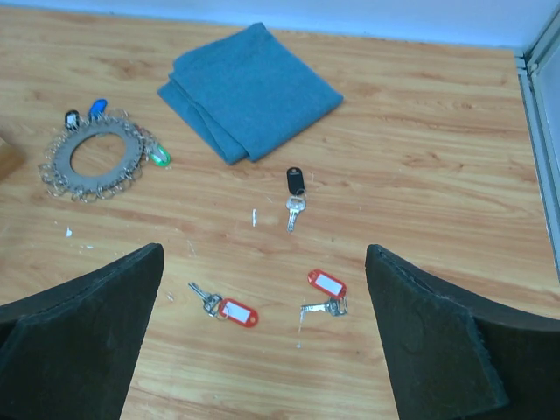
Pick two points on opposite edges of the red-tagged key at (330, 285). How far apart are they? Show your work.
Real span ≈ 4.9 cm
Edge pixels: (309, 273), (345, 294)
Span in the image = sqrt((345 - 309)^2 + (294 - 273)^2) = 42 px
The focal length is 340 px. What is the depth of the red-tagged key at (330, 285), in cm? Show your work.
Depth = focal length * real span / span in the image = 340 * 4.9 / 42 = 39.7 cm
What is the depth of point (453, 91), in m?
0.558
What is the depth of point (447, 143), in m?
0.505
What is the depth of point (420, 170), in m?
0.484
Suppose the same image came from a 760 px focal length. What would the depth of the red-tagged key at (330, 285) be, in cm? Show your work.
Depth = focal length * real span / span in the image = 760 * 4.9 / 42 = 88.7 cm
